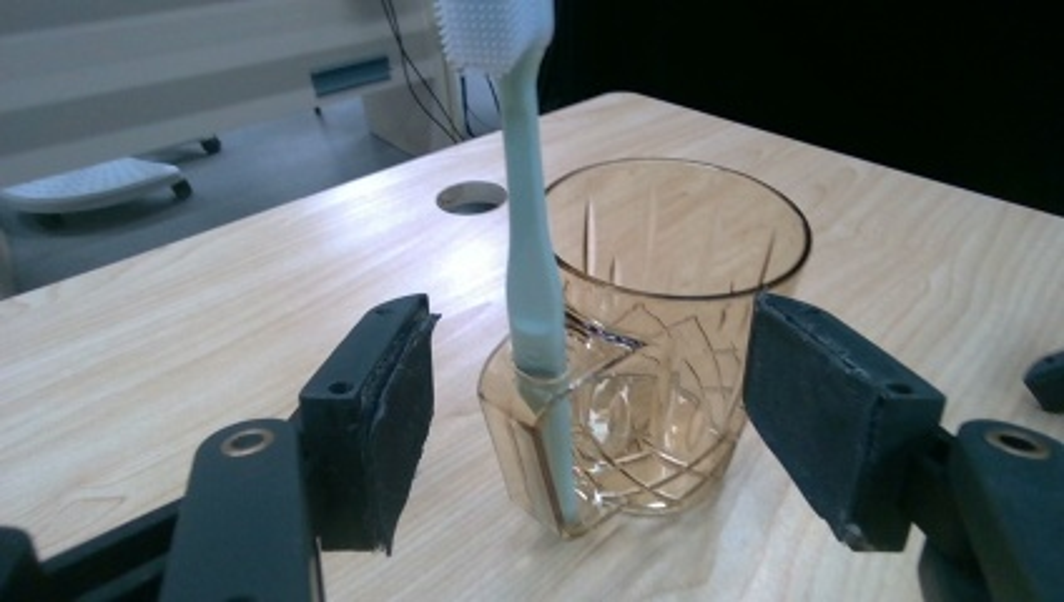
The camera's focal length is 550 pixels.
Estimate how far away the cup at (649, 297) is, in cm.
17.7
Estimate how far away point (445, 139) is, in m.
1.675
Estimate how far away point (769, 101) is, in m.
1.179
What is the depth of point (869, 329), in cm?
26.0
